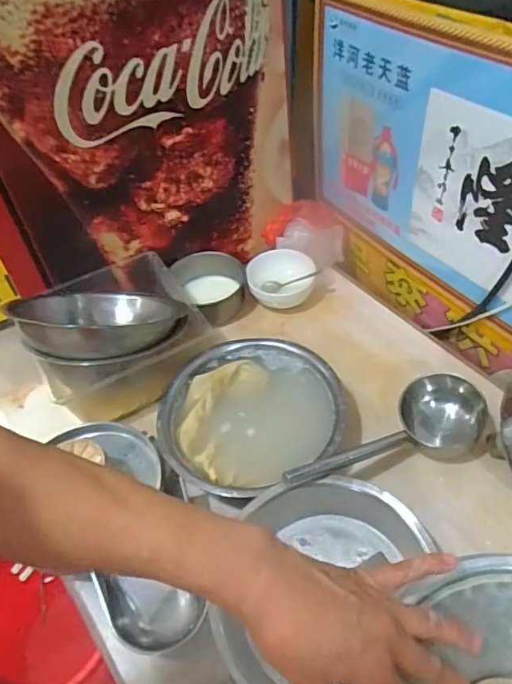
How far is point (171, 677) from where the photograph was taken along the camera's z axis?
76.2 cm

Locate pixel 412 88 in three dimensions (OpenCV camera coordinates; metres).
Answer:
(0.283, -0.457, 0.937)

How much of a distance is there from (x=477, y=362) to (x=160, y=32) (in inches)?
34.23

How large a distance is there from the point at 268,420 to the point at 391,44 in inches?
27.56

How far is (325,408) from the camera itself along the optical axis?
92.8 cm

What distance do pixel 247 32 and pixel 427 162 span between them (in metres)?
0.421

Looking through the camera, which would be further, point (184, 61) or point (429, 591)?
point (184, 61)

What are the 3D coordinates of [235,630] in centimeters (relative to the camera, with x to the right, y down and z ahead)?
(-2.5, 37.5, 71.5)

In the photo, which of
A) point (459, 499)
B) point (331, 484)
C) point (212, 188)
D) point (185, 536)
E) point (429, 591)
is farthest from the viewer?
point (212, 188)

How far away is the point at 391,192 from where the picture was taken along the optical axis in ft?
3.598

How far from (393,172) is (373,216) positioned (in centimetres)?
13.6

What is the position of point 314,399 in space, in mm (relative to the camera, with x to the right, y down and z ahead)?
(106, 100, 947)

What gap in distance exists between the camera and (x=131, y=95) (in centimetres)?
94.9

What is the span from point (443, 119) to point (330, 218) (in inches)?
16.79

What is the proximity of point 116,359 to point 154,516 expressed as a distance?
2.011 ft

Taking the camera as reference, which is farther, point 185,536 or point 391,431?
point 391,431

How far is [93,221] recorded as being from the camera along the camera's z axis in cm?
107.0

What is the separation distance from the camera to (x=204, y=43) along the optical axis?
973 mm

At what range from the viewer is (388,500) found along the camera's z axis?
0.800 meters

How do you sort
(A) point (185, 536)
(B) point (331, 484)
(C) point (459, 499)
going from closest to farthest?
(A) point (185, 536) < (B) point (331, 484) < (C) point (459, 499)

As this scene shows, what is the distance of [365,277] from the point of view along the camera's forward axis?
4.283ft

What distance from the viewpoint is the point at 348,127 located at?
3.781 feet
